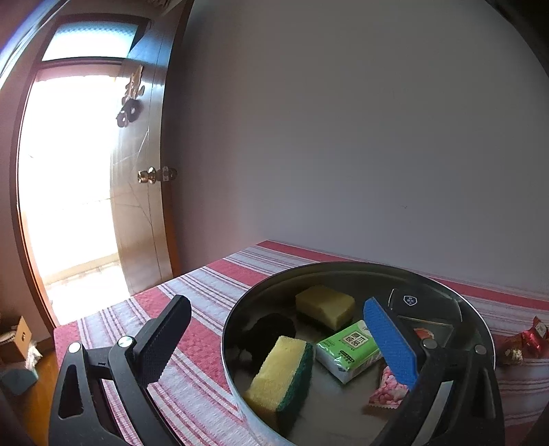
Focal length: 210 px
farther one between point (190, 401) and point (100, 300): Point (100, 300).
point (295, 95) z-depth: 464 mm.
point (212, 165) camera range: 690 mm.
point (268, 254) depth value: 519 mm.
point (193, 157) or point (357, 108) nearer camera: Point (357, 108).
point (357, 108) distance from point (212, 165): 508 mm.
